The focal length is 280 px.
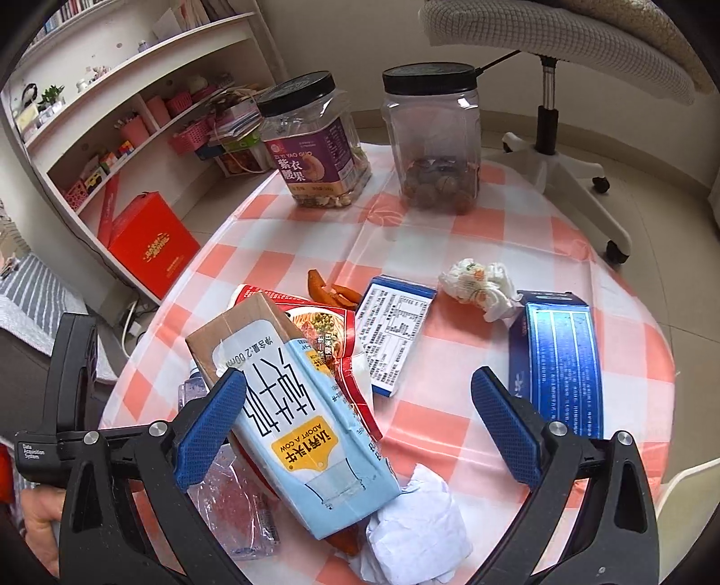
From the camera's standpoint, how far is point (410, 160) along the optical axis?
0.861 ft

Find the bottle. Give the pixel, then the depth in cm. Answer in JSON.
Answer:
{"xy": [230, 504], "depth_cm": 14.0}

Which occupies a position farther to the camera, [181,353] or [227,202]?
[227,202]

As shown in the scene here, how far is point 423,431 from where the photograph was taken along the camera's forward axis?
17.8cm

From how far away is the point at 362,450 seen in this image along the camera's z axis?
0.325 ft

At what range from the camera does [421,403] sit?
0.191 metres

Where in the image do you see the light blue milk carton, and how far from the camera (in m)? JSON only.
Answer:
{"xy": [306, 414], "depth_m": 0.100}

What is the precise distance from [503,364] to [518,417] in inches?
5.35

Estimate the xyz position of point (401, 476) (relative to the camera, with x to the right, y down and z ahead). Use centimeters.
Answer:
(2.9, 12.8, 16.4)

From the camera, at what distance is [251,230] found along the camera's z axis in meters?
0.378

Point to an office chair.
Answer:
[563,50]

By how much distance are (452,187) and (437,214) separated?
3.6 centimetres

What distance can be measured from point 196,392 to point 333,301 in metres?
0.145

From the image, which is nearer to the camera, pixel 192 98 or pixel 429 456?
pixel 429 456

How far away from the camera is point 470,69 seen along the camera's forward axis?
6.99 inches

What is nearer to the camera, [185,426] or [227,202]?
[185,426]

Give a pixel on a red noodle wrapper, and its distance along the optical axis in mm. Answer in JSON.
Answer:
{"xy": [324, 324], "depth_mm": 170}

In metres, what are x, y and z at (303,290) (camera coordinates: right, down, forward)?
(-0.059, -0.005, 0.283)

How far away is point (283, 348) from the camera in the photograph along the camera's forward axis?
0.106 meters

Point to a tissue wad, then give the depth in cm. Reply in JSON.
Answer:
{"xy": [482, 284], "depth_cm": 19.4}

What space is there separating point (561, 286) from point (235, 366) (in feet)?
0.854

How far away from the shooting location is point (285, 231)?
351 millimetres
